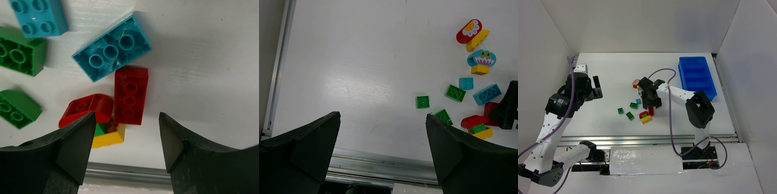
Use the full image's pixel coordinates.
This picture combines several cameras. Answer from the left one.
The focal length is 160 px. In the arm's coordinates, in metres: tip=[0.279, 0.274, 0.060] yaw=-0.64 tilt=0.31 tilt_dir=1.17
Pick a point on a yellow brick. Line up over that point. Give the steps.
Yellow brick: pixel (109, 137)
Spot straight below the gripper: (128, 103)
Offset right in the picture ≈ -0.022 m
Offset up in the picture ≈ -0.045 m
Picture right, in the arm's axes = (cos(yaw), sin(yaw)) = (cos(-0.64), sin(-0.64)) = (0.802, -0.597)
Picture up, in the arm's axes = (-sin(yaw), cos(yaw)) = (0.597, 0.802)
Move = offset right × picture right + offset up × picture up = -0.022 × (0.802, -0.597) + (-0.045) × (0.597, 0.802) = (-0.045, -0.023) m
Goal = tip + move = (0.279, 0.274) + (-0.045, -0.023) = (0.234, 0.251) m
Distance to move = √((-0.045)² + (-0.023)²) = 0.051 m
Already lined up (within 0.02 m)? 0.051 ≥ 0.02, so no
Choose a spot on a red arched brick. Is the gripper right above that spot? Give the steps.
Red arched brick: pixel (85, 108)
Spot straight below the gripper: (128, 103)
Offset right in the picture ≈ -0.048 m
Offset up in the picture ≈ -0.009 m
Picture right, in the arm's axes = (cos(yaw), sin(yaw)) = (cos(-0.64), sin(-0.64)) = (0.802, -0.597)
Picture up, in the arm's axes = (-sin(yaw), cos(yaw)) = (0.597, 0.802)
Move = offset right × picture right + offset up × picture up = -0.048 × (0.802, -0.597) + (-0.009) × (0.597, 0.802) = (-0.044, 0.021) m
Goal = tip + move = (0.279, 0.274) + (-0.044, 0.021) = (0.235, 0.295) m
Distance to move = √((-0.044)² + 0.021²) = 0.049 m
Lined up (within 0.02 m)? 0.049 ≥ 0.02, so no
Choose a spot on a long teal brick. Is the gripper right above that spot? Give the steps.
Long teal brick: pixel (112, 48)
Spot straight below the gripper: (128, 103)
Offset right in the picture ≈ -0.015 m
Offset up in the picture ≈ 0.056 m
Picture right, in the arm's axes = (cos(yaw), sin(yaw)) = (cos(-0.64), sin(-0.64)) = (0.802, -0.597)
Picture up, in the arm's axes = (-sin(yaw), cos(yaw)) = (0.597, 0.802)
Move = offset right × picture right + offset up × picture up = -0.015 × (0.802, -0.597) + 0.056 × (0.597, 0.802) = (0.021, 0.054) m
Goal = tip + move = (0.279, 0.274) + (0.021, 0.054) = (0.300, 0.328) m
Distance to move = √(0.021² + 0.054²) = 0.058 m
Lined up (within 0.02 m)? 0.058 ≥ 0.02, so no
